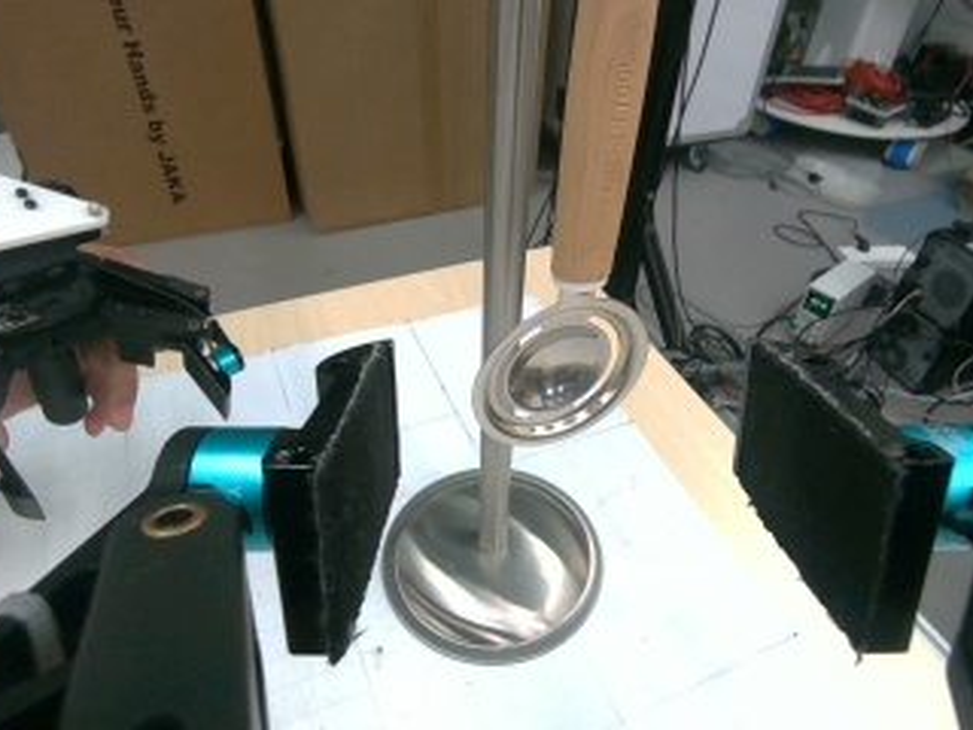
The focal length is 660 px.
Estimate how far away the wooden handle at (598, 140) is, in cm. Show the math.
True span ~ 2.0 cm
Endpoints: (564, 136), (634, 145)
Span in pixels = sqrt((634 - 564)**2 + (145 - 136)**2) = 71 px
Depth = focal length * true span / span in pixels = 660 * 2.0 / 71 = 18.6 cm
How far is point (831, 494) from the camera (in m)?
0.079
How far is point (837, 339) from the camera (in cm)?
164.8
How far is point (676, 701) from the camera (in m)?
0.382
